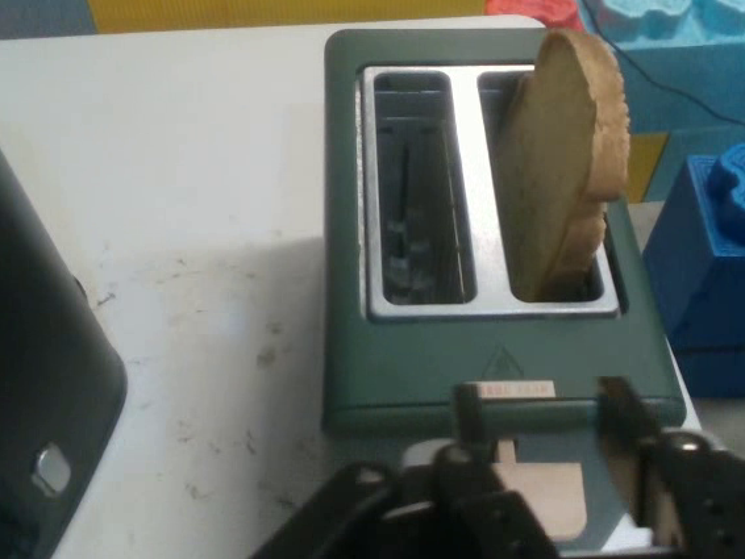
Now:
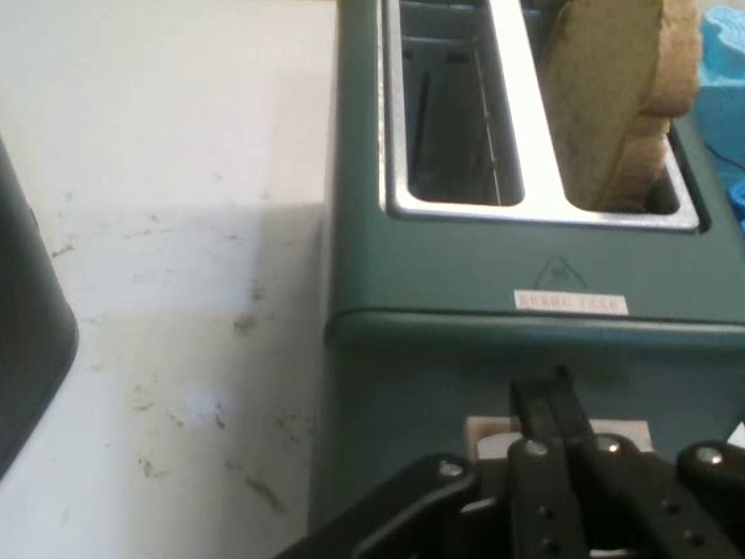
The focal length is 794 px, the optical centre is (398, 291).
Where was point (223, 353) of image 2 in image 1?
[249, 385]
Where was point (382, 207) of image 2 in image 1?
[362, 312]
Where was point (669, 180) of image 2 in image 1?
[597, 267]
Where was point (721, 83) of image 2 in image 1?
[718, 41]
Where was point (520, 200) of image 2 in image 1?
[473, 297]
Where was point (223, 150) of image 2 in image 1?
[236, 190]
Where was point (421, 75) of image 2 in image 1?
[401, 146]
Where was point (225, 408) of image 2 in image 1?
[254, 435]
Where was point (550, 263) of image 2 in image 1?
[496, 355]
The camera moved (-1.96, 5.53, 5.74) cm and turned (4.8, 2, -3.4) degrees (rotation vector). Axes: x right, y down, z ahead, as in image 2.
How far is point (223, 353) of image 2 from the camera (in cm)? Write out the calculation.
Same point in image 1: (249, 385)
Lens distortion: small
With the camera's turn undone = (249, 385) rotated by (-4.8, -2, 3.4) degrees = (211, 444)
Shift in y = 444 - 353 = 91 px
Pixels from centre = 444 - 291 = 153 px
Depth = (focal length * move down - pixels from centre * move ahead) / shift = (794 * 5.53 - 153 * 5.74) / 91 = (4390.82 - 878.22) / 91 = 3512.6 / 91 = 38.6 cm
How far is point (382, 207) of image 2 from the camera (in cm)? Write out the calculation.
Same point in image 1: (362, 312)
Lens distortion: small
With the camera's turn undone = (362, 312) rotated by (-4.8, -2, 3.4) degrees = (331, 376)
Shift in y = 376 - 207 = 169 px
Pixels from centre = 376 - 291 = 85 px
Depth = (focal length * move down - pixels from centre * move ahead) / shift = (794 * 5.53 - 85 * 5.74) / 169 = (4390.82 - 487.9) / 169 = 3902.92 / 169 = 23.1 cm
